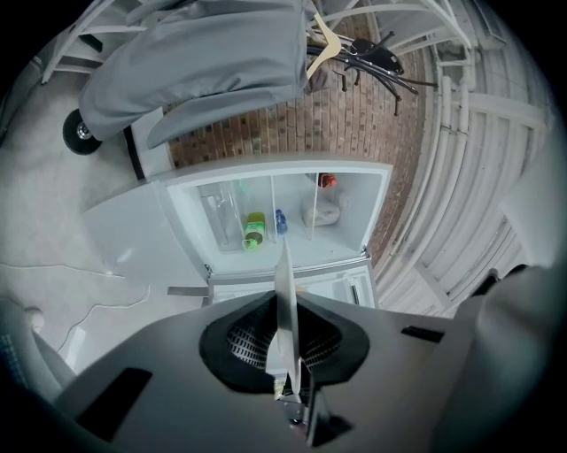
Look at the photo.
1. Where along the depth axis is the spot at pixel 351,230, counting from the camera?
about 0.683m
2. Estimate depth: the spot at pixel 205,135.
about 0.696m
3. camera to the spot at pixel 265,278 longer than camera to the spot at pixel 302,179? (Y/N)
N
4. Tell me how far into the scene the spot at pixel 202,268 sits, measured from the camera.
about 0.536m
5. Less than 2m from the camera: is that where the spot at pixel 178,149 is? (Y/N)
Y
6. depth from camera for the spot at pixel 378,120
about 0.733m
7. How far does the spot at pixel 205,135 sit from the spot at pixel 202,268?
about 0.809m
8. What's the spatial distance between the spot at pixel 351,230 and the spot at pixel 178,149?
about 1.218m
